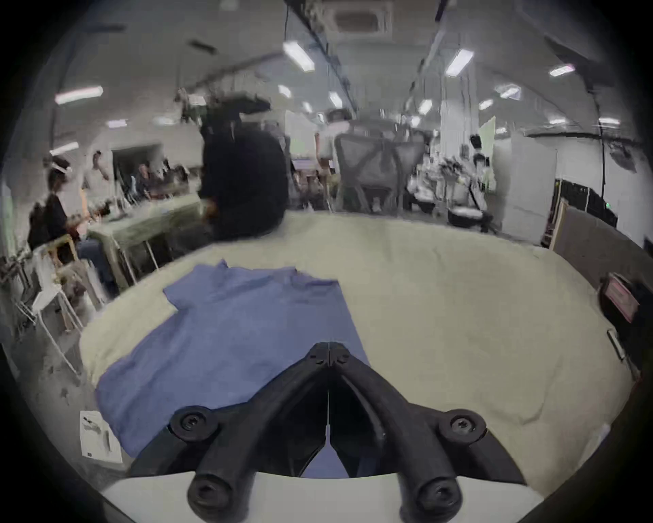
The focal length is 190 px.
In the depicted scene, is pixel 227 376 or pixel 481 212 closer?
pixel 227 376

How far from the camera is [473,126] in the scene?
348.1 centimetres

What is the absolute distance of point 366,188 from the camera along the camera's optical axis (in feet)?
3.52

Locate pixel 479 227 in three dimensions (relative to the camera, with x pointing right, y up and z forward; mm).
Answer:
(2287, 512, 2303)

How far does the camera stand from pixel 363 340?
29.8 cm

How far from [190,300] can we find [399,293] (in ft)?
1.49

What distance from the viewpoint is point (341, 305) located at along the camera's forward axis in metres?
0.37

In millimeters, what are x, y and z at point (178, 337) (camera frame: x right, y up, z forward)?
(-249, -126, 244)

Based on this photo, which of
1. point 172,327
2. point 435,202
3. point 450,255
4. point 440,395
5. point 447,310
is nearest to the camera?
point 440,395

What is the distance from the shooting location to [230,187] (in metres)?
0.62

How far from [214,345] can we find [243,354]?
0.05 metres

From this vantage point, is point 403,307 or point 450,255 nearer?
point 403,307

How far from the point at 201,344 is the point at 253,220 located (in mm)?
595

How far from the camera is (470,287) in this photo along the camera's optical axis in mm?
423

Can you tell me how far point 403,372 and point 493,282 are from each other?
1.484 feet

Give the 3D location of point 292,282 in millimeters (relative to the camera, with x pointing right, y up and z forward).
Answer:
(-76, -45, 417)

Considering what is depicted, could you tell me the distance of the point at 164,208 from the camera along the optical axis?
1.03m

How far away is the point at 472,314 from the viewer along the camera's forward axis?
13.29 inches

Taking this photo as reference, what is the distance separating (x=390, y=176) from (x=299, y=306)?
956 millimetres

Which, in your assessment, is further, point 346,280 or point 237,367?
point 346,280

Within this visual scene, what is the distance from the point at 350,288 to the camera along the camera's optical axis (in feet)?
1.41

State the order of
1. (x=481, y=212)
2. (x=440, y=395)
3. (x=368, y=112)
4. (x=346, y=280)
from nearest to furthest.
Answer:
1. (x=440, y=395)
2. (x=346, y=280)
3. (x=481, y=212)
4. (x=368, y=112)

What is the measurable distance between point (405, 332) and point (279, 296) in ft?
0.82
